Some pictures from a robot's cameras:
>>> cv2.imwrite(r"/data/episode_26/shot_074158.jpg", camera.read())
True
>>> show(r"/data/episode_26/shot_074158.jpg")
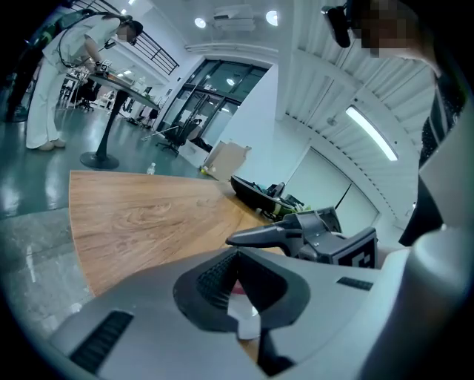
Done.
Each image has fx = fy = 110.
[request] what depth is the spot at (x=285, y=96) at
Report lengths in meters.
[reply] 1.83 m
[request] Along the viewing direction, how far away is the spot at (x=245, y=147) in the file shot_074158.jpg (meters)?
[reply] 3.08 m
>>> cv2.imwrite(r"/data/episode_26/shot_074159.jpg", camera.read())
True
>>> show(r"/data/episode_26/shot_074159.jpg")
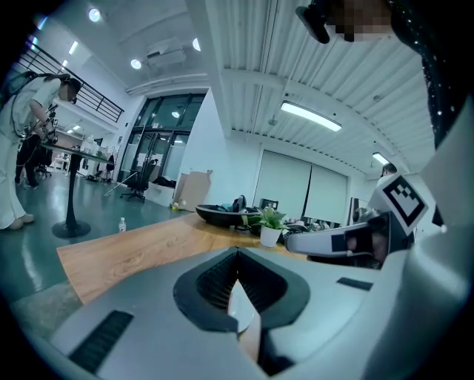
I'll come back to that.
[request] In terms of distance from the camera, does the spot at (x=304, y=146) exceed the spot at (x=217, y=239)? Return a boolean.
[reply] true
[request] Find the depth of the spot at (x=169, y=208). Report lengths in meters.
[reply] 2.74 m
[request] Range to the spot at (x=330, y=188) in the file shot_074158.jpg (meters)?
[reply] 2.72 m
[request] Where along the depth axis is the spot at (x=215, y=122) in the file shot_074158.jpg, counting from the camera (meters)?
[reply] 3.62 m
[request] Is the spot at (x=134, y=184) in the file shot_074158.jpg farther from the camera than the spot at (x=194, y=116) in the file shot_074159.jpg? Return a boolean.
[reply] false
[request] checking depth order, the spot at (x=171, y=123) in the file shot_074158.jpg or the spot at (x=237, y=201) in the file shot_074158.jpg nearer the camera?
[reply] the spot at (x=237, y=201) in the file shot_074158.jpg
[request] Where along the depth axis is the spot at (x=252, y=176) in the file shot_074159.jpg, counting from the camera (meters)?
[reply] 3.27 m
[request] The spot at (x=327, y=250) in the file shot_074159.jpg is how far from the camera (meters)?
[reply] 0.09 m
